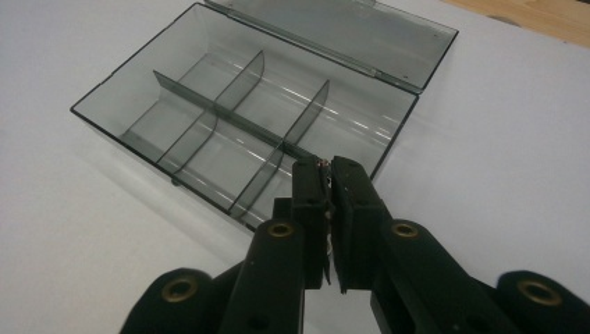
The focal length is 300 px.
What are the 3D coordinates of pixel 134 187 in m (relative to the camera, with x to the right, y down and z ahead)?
(-0.112, 0.014, 0.211)

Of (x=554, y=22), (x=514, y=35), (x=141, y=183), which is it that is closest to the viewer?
(x=141, y=183)

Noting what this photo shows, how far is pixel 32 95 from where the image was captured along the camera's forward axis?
252 millimetres

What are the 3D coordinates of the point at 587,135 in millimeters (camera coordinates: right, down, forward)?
(213, -23, 219)

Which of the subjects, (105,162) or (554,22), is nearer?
(105,162)

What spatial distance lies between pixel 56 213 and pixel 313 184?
207mm

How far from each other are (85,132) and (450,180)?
10.72 inches

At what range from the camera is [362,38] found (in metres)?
0.27

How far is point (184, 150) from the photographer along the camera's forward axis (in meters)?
0.21

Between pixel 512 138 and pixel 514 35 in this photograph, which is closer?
pixel 512 138

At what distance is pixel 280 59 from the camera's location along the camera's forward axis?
237 mm

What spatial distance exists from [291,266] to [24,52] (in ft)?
1.15

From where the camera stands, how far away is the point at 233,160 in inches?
8.51

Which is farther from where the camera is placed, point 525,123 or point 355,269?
point 525,123

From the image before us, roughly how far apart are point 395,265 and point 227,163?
0.17m

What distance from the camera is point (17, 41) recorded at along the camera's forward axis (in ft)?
0.93

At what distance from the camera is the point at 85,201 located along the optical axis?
0.21 metres

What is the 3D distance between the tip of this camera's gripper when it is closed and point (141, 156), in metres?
0.11

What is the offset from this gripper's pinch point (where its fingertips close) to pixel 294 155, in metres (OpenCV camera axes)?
(-0.009, -0.015, 0.098)

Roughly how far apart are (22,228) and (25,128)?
0.283 ft

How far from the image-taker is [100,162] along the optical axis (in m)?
0.22

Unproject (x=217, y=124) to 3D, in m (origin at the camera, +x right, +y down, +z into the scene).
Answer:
(-0.058, -0.032, 0.227)

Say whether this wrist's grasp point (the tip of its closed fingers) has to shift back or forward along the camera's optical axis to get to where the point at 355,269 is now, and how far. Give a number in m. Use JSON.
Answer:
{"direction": "back", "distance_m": 0.034}

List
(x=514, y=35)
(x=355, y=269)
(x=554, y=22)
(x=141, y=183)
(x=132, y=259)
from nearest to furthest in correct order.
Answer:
1. (x=355, y=269)
2. (x=132, y=259)
3. (x=141, y=183)
4. (x=514, y=35)
5. (x=554, y=22)

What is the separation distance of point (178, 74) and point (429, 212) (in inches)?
8.61

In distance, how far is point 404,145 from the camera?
0.720 feet

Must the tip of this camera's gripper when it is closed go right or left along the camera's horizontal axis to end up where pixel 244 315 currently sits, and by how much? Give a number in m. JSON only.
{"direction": "left", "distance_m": 0.017}
